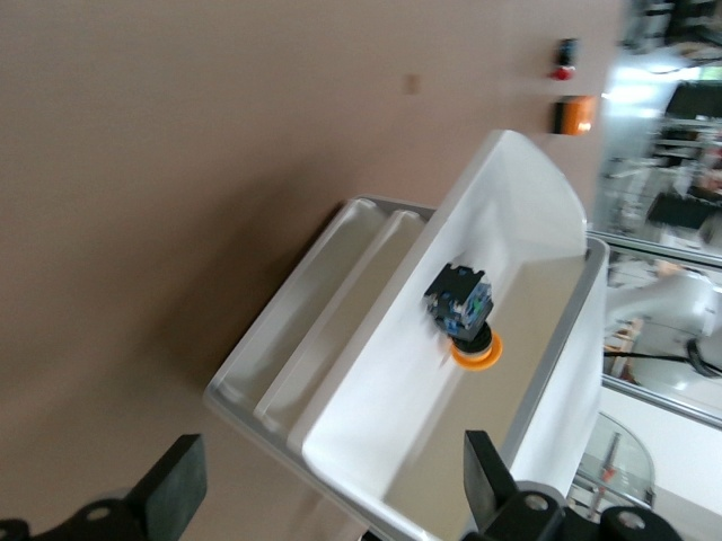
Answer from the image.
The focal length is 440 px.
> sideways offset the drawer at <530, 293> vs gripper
right by 15 centimetres
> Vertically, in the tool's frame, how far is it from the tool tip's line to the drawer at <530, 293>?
up by 3 centimetres
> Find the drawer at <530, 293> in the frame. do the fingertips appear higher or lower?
lower
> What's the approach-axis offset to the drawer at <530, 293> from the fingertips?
22 centimetres
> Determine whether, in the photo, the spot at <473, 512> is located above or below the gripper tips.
below
